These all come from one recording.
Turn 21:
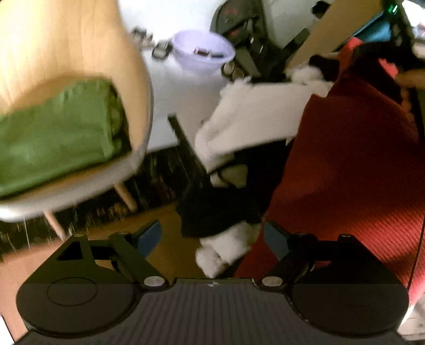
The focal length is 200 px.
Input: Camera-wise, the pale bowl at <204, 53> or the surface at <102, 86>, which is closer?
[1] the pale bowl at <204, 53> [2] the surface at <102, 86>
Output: [2]
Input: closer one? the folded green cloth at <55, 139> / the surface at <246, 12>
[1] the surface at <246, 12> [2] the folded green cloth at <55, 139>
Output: [2]
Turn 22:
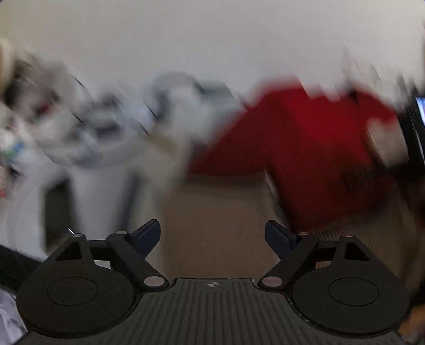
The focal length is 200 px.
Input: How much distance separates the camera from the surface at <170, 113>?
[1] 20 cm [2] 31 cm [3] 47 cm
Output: [3]
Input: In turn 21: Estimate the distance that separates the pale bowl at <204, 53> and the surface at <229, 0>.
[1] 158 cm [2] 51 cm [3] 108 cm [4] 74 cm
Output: [2]
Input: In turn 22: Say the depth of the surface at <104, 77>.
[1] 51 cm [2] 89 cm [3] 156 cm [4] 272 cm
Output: [1]
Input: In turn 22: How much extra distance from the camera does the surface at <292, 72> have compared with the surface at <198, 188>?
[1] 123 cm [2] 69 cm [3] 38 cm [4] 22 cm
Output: [4]
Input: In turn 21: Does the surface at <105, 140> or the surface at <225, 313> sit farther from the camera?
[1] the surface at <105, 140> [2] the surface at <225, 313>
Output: [1]
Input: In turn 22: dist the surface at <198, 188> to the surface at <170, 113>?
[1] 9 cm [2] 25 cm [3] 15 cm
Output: [2]
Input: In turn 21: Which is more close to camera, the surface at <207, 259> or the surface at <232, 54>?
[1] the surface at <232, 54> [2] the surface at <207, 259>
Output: [2]
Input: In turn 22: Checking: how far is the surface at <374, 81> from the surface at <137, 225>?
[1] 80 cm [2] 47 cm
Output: [1]
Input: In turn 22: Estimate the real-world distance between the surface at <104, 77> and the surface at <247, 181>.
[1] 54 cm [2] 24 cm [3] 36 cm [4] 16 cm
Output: [1]
